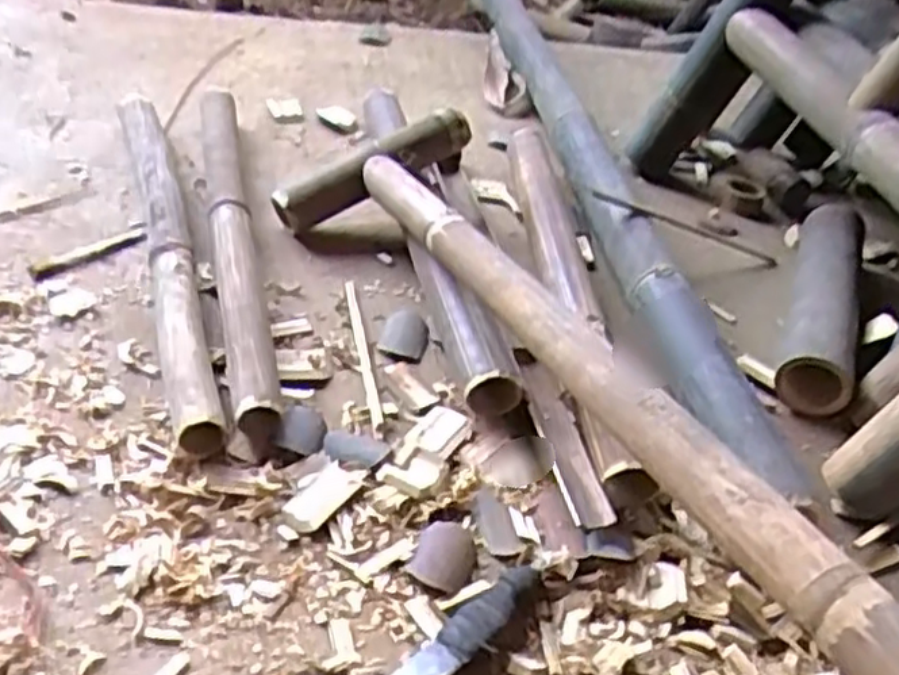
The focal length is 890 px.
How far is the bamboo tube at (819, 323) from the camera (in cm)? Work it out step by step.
Edges: (829, 203), (811, 418)
True span ≈ 24.9 cm
Apparent span = √((829 - 811)² + (418 - 203)²) = 216 px
Distance = focal length · true span / apparent span = 890 · 24.9 / 216 = 102.6 cm
